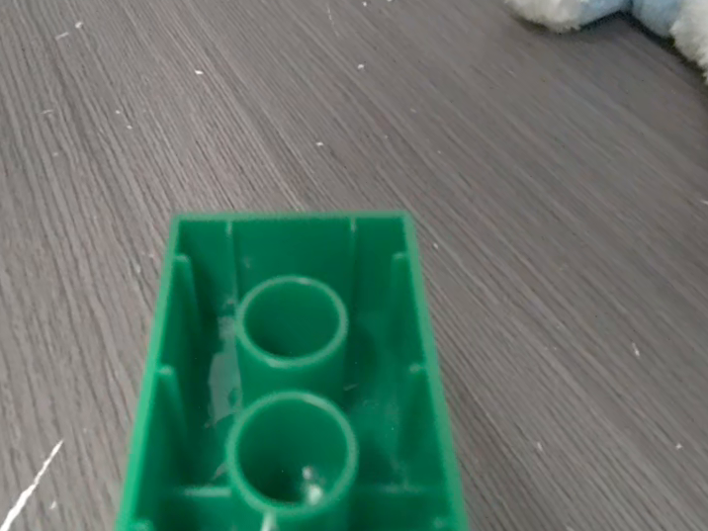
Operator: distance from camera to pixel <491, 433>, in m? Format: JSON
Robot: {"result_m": 0.186}
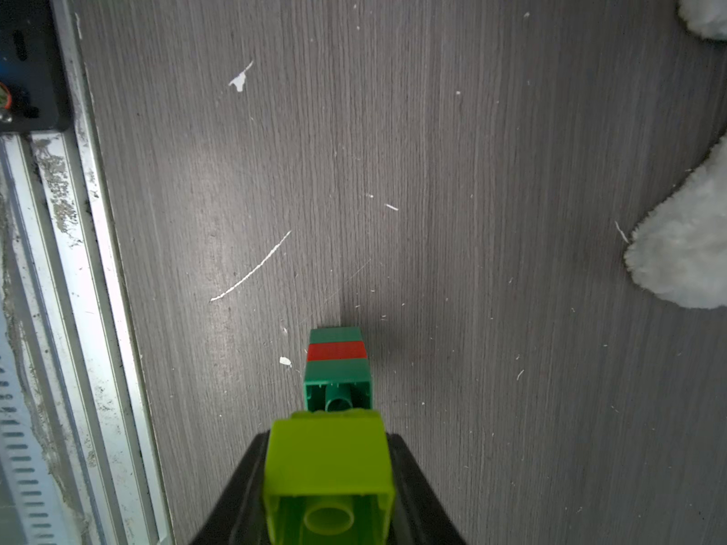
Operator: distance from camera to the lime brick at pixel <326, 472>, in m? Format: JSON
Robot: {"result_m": 0.077}
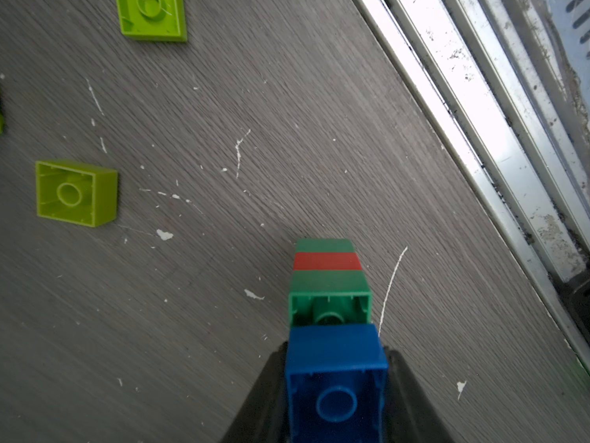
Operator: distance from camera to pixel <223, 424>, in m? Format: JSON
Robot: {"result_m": 0.245}
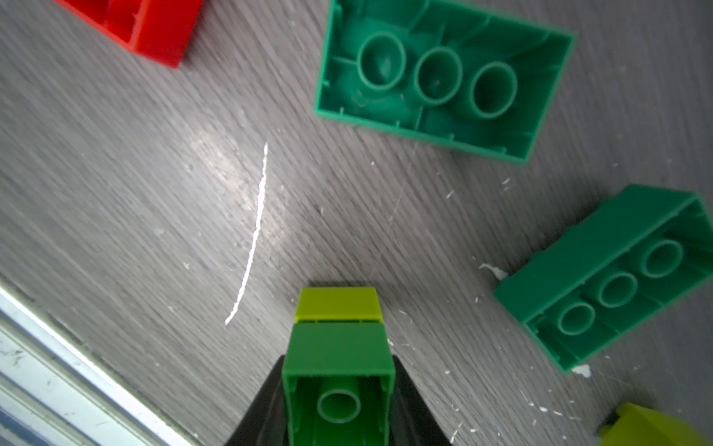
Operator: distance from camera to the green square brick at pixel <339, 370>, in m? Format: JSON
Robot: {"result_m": 0.072}
